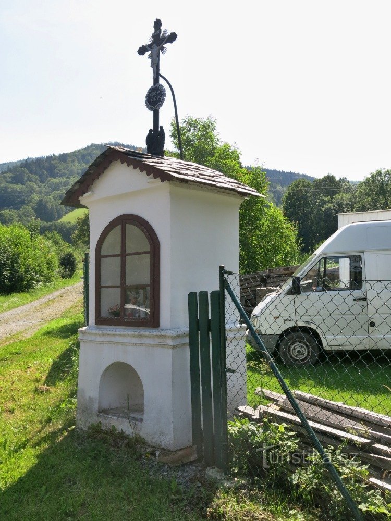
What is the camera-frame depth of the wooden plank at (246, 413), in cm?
427.3
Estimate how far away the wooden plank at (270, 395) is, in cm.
448.4
